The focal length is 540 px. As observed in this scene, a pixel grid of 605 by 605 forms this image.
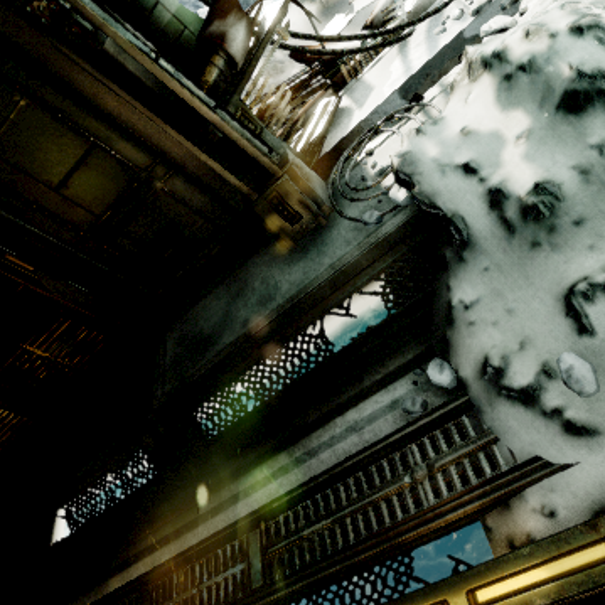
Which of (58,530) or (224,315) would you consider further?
(58,530)

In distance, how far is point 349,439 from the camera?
334 cm

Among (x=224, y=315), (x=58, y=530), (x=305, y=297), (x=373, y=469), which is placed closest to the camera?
(x=373, y=469)

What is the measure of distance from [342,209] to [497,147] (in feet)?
3.69

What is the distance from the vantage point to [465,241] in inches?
115

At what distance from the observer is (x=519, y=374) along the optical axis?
2611 millimetres

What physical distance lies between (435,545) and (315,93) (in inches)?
166

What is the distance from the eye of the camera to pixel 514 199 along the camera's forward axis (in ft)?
8.94

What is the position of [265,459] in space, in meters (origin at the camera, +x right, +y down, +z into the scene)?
(-0.27, 1.07, 3.76)

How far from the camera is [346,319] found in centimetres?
518

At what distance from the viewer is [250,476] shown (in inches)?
149

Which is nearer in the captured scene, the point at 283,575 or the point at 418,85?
the point at 283,575

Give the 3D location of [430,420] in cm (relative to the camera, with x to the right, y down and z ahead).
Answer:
(68, 63, 298)

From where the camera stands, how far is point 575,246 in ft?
8.45

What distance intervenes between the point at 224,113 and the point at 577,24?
2009 millimetres

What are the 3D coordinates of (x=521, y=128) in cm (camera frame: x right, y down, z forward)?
(111, -90, 279)

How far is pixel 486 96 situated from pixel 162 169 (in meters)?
2.15

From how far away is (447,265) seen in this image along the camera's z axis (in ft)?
10.1

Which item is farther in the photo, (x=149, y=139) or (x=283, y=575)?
(x=149, y=139)

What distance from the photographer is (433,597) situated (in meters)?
2.55

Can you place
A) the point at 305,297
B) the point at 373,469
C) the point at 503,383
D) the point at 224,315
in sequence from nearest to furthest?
the point at 503,383
the point at 373,469
the point at 305,297
the point at 224,315

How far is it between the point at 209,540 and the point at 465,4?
4127mm

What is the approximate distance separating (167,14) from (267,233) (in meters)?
1.69
